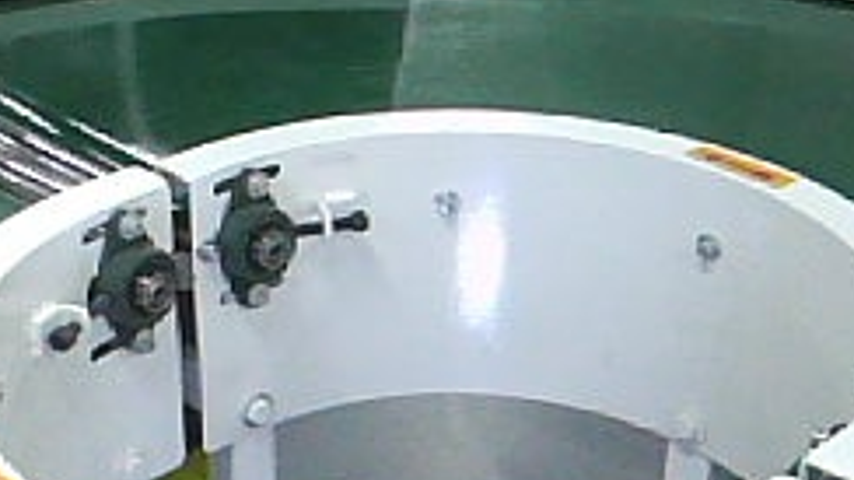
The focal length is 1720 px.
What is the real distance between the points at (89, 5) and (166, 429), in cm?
60.4
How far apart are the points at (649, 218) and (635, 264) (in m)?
0.04
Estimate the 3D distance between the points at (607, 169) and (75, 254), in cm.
39.2
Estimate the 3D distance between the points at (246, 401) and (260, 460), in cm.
5.9
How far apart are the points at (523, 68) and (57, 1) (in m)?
0.48
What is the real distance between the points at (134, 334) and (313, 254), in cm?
17.0
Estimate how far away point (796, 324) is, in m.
1.17
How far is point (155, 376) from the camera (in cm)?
123.5
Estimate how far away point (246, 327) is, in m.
1.28
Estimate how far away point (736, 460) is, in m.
1.27
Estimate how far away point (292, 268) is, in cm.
128.8
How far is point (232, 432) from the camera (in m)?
1.31
